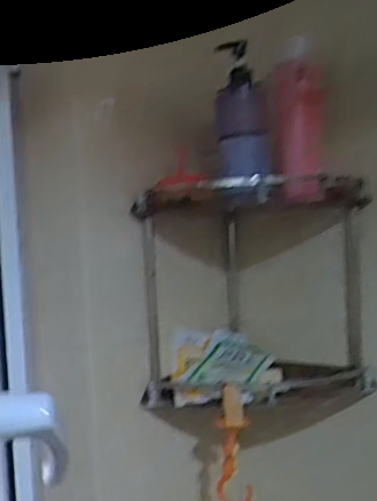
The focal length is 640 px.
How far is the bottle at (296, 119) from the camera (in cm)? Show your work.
Endpoints: (299, 36), (298, 202)
Real size ≈ 22.1 cm
Size in the image = √((299 - 298)² + (202 - 36)²) = 166 px
Depth = focal length × real size / size in the image = 640 × 22.1 / 166 = 85.2 cm
